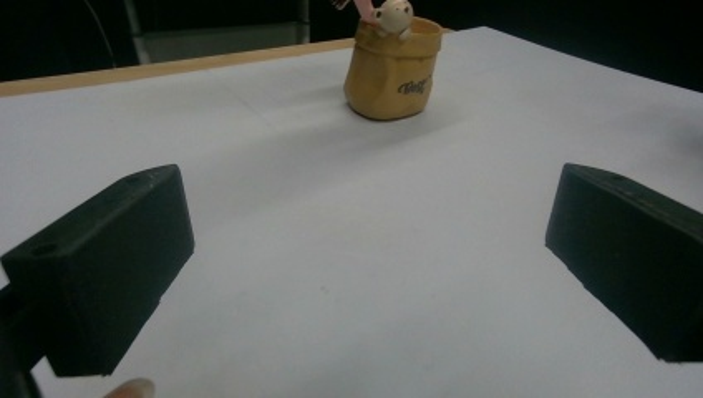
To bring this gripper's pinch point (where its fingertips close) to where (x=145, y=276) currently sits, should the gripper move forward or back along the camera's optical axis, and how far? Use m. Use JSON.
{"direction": "back", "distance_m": 0.040}

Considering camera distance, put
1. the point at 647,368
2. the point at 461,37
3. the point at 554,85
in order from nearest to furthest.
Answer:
the point at 647,368 → the point at 554,85 → the point at 461,37

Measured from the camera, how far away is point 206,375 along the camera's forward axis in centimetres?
14.7

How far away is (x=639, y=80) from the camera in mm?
502

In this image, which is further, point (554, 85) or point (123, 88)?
point (554, 85)

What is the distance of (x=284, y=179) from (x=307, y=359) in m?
0.132

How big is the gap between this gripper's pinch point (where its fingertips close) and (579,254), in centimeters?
5.6

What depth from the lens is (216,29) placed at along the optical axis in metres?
1.589

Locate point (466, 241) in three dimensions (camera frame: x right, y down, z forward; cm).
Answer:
(7.1, 2.6, 22.2)

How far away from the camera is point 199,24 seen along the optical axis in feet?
5.066

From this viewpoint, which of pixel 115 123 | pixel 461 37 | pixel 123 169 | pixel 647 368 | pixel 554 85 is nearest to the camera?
pixel 647 368

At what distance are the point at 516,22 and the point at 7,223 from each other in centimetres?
134.5

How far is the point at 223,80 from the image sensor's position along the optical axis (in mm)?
384

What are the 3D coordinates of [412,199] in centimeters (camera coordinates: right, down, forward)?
(4.1, 0.0, 25.0)

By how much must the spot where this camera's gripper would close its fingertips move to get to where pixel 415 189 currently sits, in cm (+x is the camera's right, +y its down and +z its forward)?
(4.1, -0.2, 15.1)

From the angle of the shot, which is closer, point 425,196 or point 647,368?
point 647,368

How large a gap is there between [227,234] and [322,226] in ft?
0.182

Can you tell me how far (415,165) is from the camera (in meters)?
0.285

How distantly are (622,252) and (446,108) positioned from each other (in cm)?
32.8

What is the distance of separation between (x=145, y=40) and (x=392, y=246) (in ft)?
5.419

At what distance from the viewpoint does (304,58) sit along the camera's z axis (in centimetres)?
45.9

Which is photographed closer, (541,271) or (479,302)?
(479,302)

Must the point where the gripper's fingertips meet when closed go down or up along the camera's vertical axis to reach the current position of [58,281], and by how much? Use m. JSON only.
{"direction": "down", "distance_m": 0.016}

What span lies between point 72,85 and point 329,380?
380mm

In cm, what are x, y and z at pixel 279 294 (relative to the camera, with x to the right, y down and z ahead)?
(-3.7, 4.8, 18.1)

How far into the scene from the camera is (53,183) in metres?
0.229

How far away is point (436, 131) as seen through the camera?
13.10 inches
